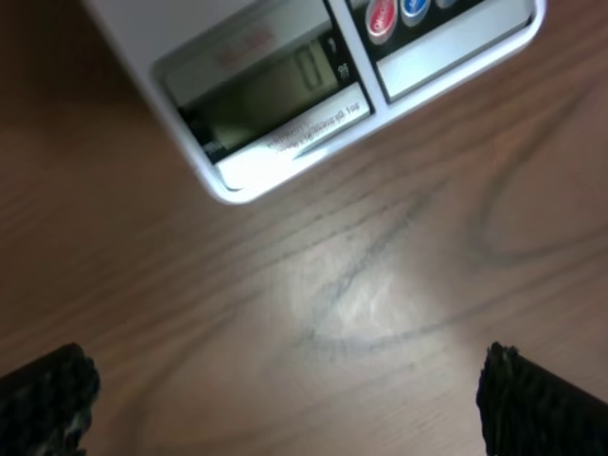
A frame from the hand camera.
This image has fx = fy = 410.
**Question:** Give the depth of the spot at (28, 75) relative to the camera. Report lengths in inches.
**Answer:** 6.2

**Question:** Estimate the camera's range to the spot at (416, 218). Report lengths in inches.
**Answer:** 7.9

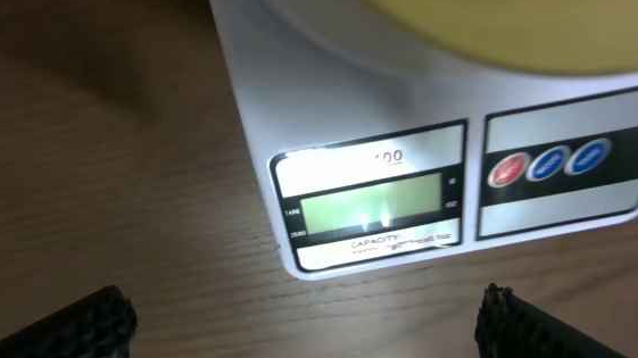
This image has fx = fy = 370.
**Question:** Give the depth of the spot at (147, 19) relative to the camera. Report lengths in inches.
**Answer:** 4.9

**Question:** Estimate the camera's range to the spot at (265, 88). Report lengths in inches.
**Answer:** 4.5

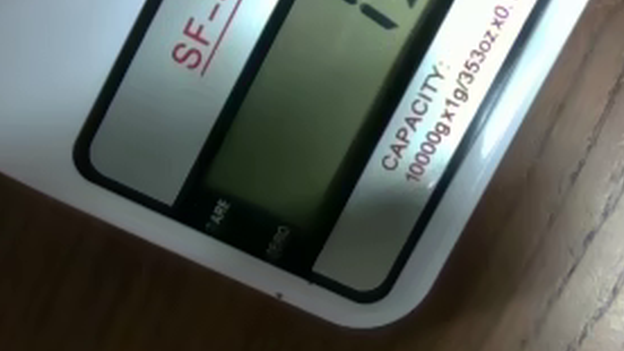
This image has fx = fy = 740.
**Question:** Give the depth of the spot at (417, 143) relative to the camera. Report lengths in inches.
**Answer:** 4.9

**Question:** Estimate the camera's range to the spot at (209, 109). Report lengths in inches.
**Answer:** 4.8

